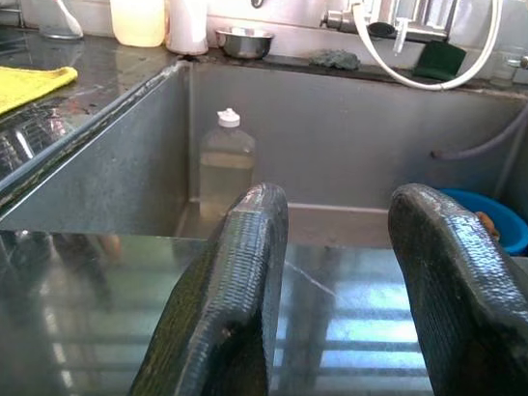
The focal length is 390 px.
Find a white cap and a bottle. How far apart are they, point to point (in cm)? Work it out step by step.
White cap: pixel (228, 119), depth ≈ 50.8 cm
Bottle: pixel (228, 149), depth ≈ 52.6 cm
Gap across the image ≈ 3.8 cm
Depth gap = 52.6 - 50.8 = 1.8 cm
Straight-line distance = √(gap across the image² + depth gap²) = √(3.8² + 1.8²) = 4.2 cm
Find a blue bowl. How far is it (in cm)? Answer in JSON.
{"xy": [515, 236], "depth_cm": 55.4}
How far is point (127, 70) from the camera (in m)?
0.413
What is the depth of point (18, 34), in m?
0.496
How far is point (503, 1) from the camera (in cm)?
57.9
